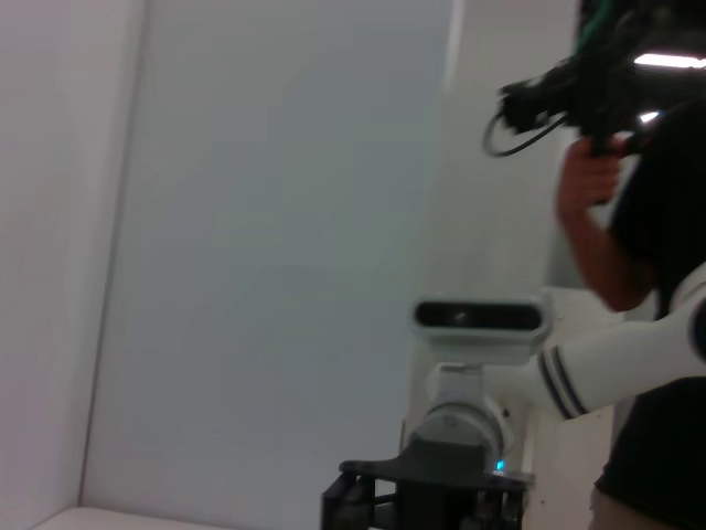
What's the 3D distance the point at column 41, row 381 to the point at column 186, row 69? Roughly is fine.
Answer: 38 centimeters.
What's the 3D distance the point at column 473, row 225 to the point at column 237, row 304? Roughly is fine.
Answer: 116 centimeters.
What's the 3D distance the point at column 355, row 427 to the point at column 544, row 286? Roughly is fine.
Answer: 118 centimeters.
